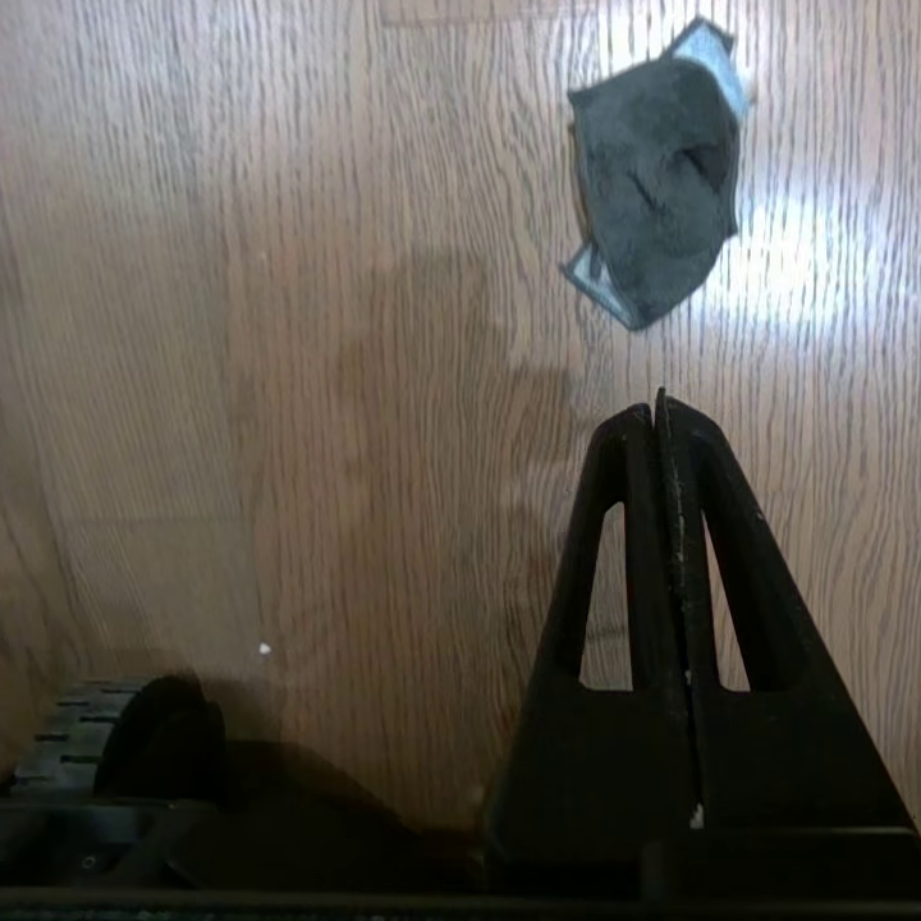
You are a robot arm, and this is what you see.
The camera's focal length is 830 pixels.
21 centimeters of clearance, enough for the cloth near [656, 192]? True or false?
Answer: true
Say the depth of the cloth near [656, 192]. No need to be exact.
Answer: ~44 centimeters
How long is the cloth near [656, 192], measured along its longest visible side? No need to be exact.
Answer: ~15 centimeters
